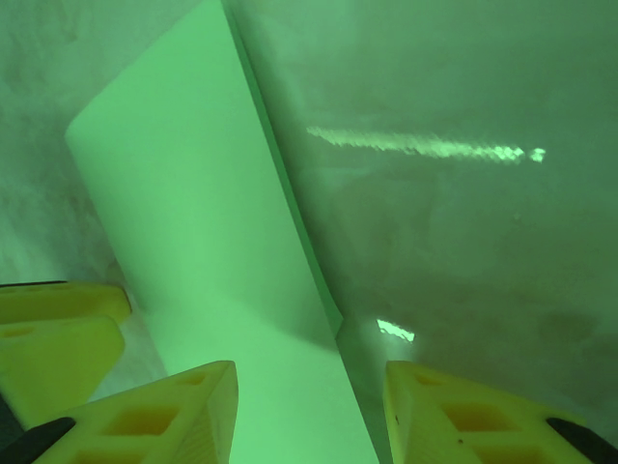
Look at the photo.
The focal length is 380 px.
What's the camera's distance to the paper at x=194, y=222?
The depth is 13.3 centimeters.

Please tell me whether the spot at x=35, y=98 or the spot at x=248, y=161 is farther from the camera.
The spot at x=35, y=98, by depth.

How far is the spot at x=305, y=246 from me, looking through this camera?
Its depth is about 10.8 centimeters.

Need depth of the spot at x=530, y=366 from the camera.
Around 8.1 centimeters.

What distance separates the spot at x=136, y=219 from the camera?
15.4 centimeters from the camera.

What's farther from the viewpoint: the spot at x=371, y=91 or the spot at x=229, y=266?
The spot at x=229, y=266, by depth.

